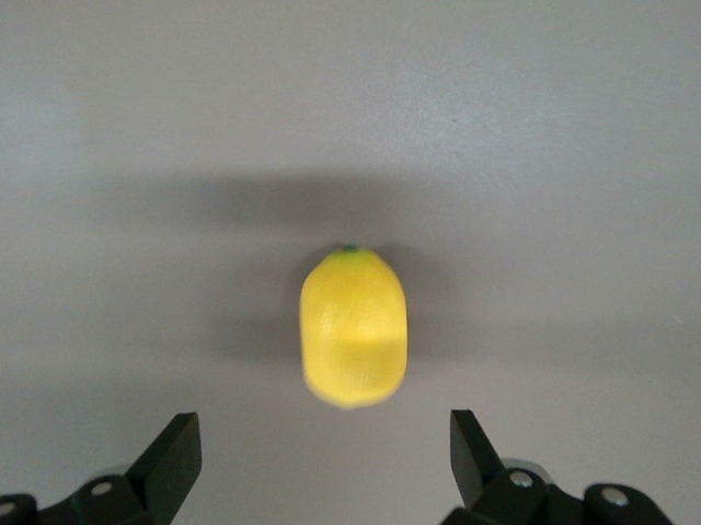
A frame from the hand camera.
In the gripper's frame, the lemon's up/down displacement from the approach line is 3.6 cm up.
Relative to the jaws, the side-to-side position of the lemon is 1.1 cm right.
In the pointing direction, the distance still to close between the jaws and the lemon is 5.0 cm.
